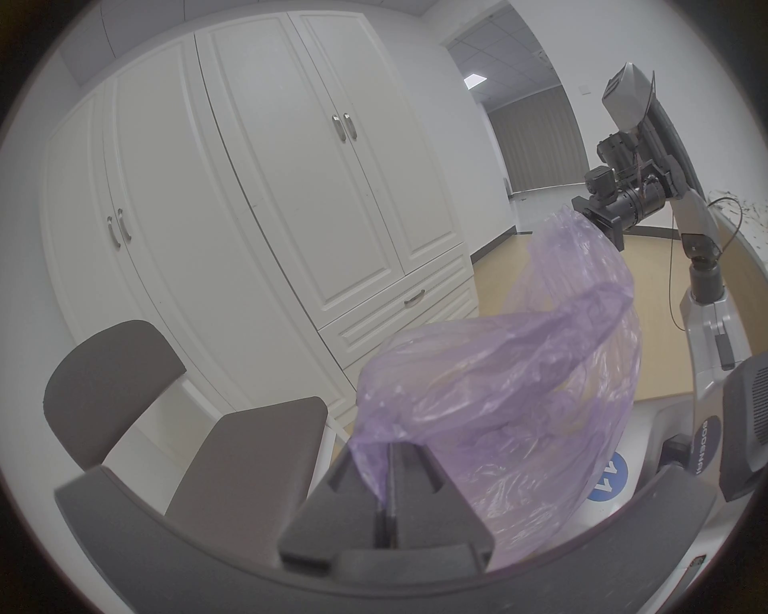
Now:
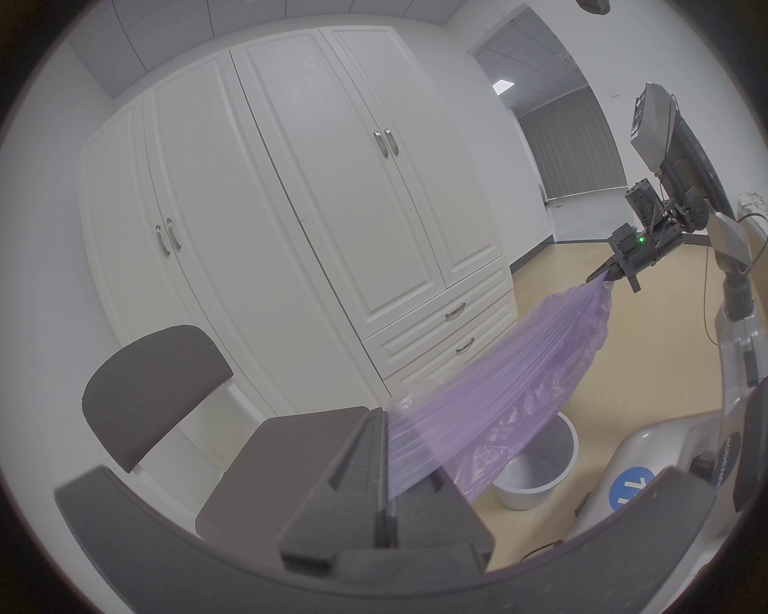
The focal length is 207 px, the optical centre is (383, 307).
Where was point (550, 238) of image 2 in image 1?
[512, 228]
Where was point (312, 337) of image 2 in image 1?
[266, 328]
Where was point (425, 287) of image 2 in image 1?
[382, 274]
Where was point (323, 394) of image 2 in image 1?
[281, 387]
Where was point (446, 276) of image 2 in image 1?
[404, 263]
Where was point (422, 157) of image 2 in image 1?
[381, 142]
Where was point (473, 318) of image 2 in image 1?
[433, 305]
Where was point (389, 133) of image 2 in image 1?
[348, 118]
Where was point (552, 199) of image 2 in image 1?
[517, 192]
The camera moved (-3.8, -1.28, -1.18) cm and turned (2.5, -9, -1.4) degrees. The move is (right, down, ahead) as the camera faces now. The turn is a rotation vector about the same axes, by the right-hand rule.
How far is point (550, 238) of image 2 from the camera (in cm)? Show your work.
Match in image 1: (512, 228)
Lens distortion: too large to triangulate
Estimated depth ≈ 192.6 cm
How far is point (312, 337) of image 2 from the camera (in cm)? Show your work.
Match in image 1: (266, 328)
Lens distortion: too large to triangulate
Estimated depth ≈ 65.2 cm
